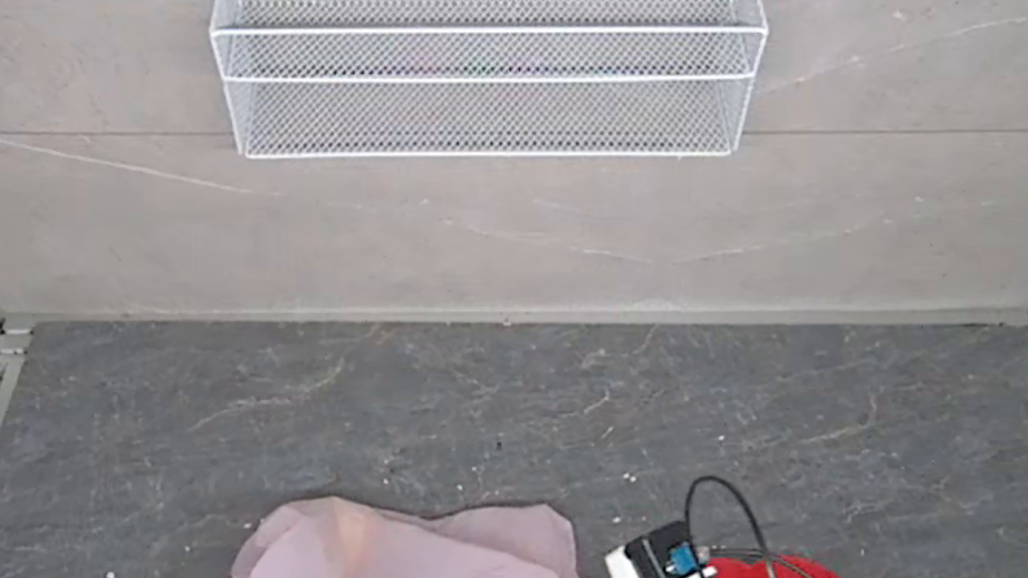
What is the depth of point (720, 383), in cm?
118.6
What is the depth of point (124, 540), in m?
1.064
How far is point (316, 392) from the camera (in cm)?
117.0
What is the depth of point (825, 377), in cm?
118.6
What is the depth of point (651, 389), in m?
1.180
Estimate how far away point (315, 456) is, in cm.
112.2
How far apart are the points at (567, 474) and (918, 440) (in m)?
0.358
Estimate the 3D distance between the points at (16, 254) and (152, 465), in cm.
29.6
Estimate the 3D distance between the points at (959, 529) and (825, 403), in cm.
18.4
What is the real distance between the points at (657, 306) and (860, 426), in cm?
25.9
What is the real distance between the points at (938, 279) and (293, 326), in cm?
71.3
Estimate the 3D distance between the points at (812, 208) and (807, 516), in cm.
32.3
